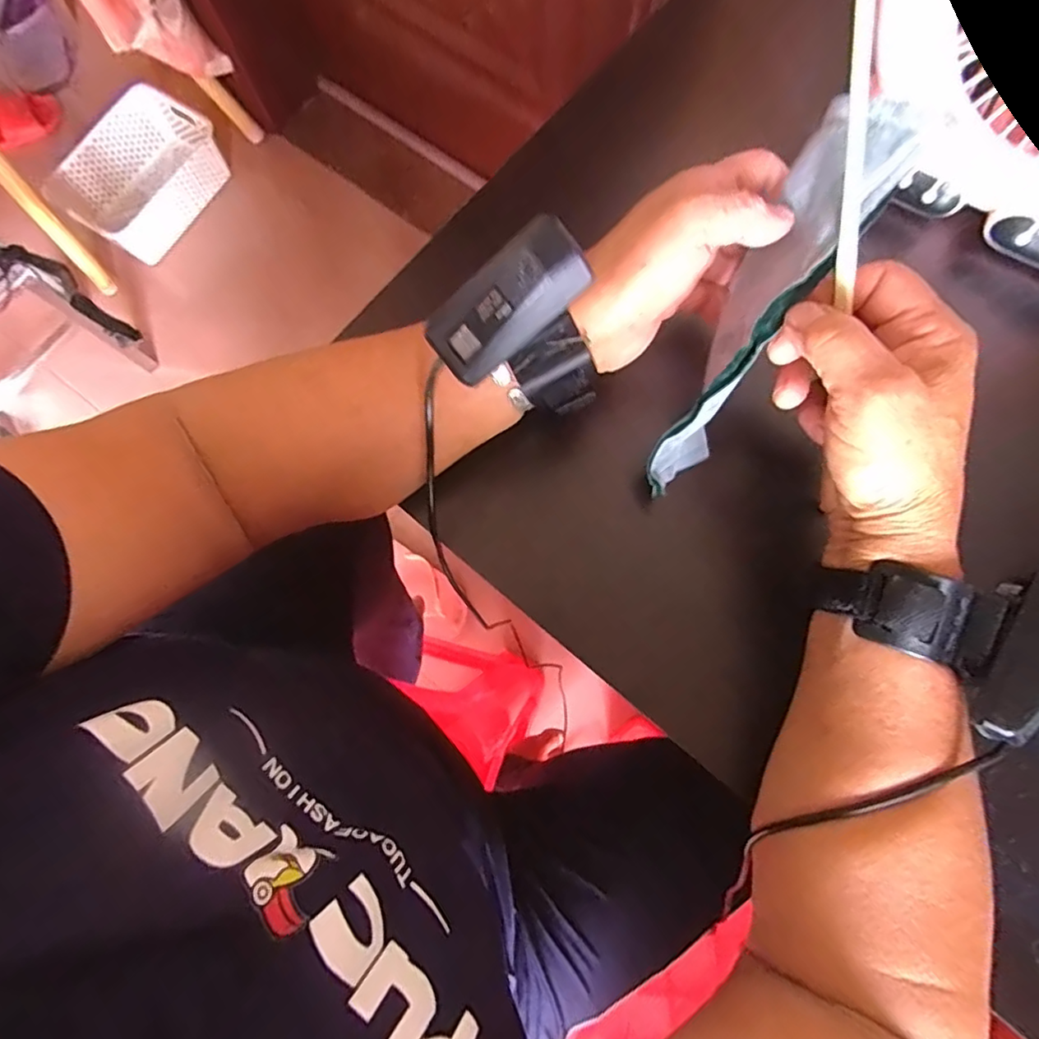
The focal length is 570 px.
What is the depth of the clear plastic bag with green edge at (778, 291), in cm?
27.3
